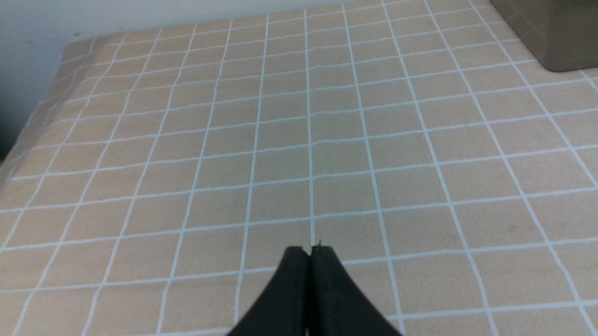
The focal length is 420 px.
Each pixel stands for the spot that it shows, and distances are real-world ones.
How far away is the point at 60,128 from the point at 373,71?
0.316 metres

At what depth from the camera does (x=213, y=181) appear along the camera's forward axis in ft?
1.115

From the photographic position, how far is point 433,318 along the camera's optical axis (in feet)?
0.776

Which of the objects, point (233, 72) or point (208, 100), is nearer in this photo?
point (208, 100)

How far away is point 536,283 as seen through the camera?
24.1cm

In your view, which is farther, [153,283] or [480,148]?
[480,148]

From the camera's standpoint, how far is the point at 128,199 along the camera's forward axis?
1.113 ft

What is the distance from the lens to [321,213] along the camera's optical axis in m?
0.300

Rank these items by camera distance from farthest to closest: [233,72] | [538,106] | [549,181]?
[233,72]
[538,106]
[549,181]

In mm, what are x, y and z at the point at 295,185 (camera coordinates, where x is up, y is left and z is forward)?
(-9, 5, 323)

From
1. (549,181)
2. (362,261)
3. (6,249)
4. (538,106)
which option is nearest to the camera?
(362,261)

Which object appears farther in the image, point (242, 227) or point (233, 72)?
point (233, 72)

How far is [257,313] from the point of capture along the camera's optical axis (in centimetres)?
8.1

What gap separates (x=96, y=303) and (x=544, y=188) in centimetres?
30.7

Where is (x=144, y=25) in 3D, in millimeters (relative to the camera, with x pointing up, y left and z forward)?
(197, 209, 567)

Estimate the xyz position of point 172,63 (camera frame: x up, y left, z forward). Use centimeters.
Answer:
(12.6, 14.8, 48.6)

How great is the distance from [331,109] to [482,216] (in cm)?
16.4

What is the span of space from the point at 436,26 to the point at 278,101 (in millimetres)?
197

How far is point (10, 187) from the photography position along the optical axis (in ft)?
1.218

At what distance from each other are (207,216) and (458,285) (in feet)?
0.584

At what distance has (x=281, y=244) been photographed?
0.287 m

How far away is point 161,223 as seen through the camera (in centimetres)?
31.5

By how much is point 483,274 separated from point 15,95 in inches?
27.40
